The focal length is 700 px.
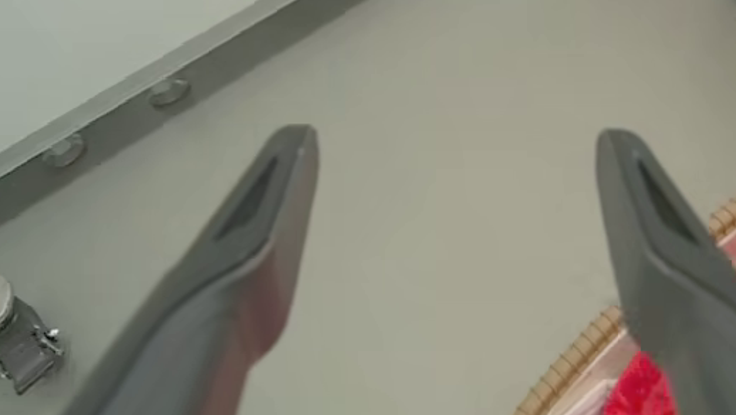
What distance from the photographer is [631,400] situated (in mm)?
295

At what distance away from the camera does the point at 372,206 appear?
50.9 centimetres

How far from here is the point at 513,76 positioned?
1.771ft

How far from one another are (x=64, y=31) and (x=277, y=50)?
0.601ft

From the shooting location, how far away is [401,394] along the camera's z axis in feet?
1.431

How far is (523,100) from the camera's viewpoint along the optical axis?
20.69 inches

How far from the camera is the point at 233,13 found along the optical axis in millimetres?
552

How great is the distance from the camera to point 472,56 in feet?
1.841

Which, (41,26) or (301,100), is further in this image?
(301,100)

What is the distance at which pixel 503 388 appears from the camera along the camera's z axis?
42.1 centimetres

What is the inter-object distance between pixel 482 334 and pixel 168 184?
277mm

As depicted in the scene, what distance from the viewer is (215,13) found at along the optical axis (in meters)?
0.543

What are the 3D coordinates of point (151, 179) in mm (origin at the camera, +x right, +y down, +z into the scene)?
(-170, -23, 573)

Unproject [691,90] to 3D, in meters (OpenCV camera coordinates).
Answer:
(0.239, -0.086, 0.492)

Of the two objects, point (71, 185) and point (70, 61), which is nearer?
point (70, 61)

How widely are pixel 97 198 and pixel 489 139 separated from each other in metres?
0.312

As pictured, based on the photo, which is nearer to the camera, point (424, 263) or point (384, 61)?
point (424, 263)

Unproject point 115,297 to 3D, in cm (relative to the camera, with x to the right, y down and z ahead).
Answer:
(-17.6, 6.2, 52.1)

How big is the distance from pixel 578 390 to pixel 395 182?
0.250m

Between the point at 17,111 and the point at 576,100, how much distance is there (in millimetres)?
403

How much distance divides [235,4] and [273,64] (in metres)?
0.075
